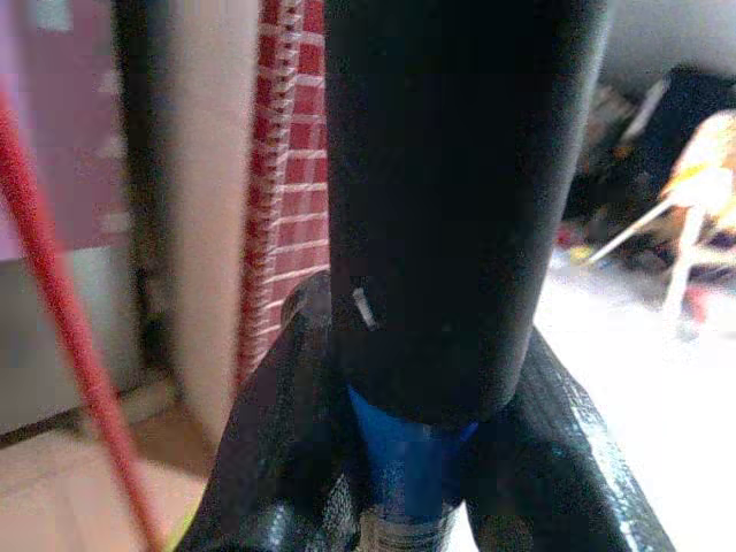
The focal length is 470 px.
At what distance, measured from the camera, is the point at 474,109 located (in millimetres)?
49

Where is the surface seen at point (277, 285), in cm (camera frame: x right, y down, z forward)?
(-14.7, 2.7, 75.3)

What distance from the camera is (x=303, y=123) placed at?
64.7 centimetres

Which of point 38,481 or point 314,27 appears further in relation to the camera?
point 38,481

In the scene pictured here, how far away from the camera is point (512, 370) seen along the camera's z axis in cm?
5.8

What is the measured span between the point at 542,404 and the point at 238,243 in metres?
0.737

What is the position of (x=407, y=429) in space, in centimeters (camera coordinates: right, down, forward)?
(0.5, 2.1, 6.0)

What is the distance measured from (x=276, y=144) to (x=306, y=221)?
13.9cm

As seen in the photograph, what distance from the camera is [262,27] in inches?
23.34

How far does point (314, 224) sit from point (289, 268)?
0.081 metres

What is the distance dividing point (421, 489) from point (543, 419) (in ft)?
0.069

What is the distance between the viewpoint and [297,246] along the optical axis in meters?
0.744

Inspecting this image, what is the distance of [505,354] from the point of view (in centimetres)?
5.6

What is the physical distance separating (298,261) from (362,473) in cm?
70.8

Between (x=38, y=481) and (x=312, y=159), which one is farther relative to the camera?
(x=38, y=481)

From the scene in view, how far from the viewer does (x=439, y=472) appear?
2.57 inches

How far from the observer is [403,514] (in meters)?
0.071

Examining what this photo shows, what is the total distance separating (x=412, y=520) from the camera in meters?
0.072

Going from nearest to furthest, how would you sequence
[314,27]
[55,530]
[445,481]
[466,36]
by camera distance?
[466,36], [445,481], [314,27], [55,530]

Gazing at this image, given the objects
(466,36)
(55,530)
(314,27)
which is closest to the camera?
(466,36)

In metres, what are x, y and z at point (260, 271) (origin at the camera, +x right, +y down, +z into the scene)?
(-0.168, 0.004, 0.724)

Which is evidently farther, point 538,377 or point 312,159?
point 312,159

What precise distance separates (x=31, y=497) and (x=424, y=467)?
111.6cm
